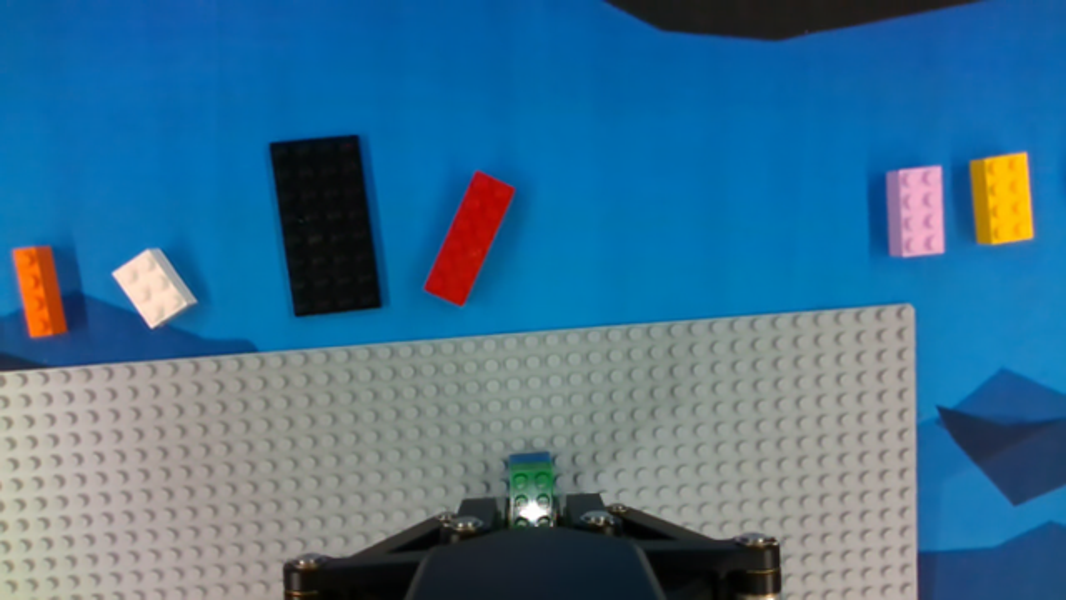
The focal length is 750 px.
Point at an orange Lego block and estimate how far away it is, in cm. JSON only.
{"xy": [35, 265], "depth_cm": 26.5}
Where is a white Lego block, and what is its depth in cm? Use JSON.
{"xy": [154, 285], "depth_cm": 26.9}
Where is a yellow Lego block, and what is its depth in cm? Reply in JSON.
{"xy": [996, 174], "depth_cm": 27.8}
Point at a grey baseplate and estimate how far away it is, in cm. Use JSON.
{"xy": [197, 467], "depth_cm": 28.4}
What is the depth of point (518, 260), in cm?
28.3
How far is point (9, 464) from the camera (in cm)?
28.0
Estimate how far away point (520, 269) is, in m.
0.283
